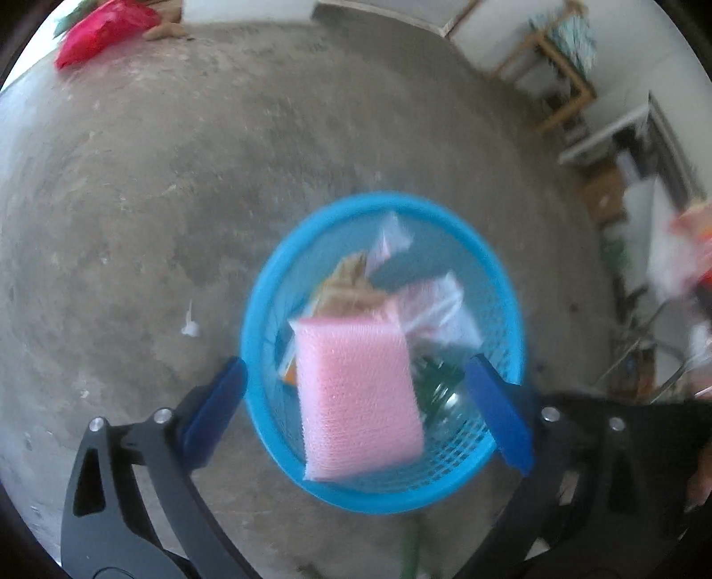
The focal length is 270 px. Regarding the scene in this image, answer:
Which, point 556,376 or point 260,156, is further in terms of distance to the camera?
point 556,376

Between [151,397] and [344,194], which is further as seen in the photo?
[344,194]

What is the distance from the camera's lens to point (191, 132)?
361 mm

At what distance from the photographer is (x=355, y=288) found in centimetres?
24.1

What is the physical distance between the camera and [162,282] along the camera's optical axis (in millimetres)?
307

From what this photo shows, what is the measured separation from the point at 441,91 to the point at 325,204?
0.647 m

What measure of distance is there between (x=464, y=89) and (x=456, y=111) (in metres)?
0.226

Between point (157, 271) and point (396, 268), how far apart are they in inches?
12.63

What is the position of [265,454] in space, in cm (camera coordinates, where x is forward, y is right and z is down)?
(31.3, -13.0, 24.1)

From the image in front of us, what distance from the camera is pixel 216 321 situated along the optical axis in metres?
0.330

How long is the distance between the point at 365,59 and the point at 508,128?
64.3 cm

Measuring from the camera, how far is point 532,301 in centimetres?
62.9

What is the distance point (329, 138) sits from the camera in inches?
18.65

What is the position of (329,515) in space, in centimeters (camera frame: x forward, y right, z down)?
(32.1, -4.6, 37.6)

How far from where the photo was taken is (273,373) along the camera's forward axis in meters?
0.174

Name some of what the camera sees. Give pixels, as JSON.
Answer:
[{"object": "blue mesh trash basket", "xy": [267, 284]}]

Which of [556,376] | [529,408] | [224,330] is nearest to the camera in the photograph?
[529,408]

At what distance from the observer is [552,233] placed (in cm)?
78.7
